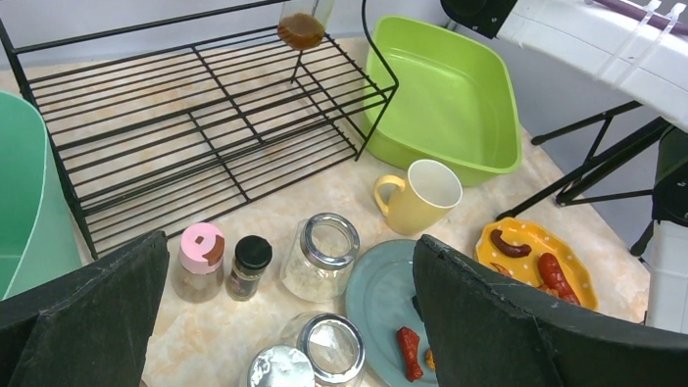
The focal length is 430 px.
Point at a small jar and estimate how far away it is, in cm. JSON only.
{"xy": [320, 258], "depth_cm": 47.0}
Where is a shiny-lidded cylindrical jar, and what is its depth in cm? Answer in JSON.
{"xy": [320, 332], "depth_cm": 42.6}
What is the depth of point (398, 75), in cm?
86.1
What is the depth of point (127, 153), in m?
0.616
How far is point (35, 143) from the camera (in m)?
0.340
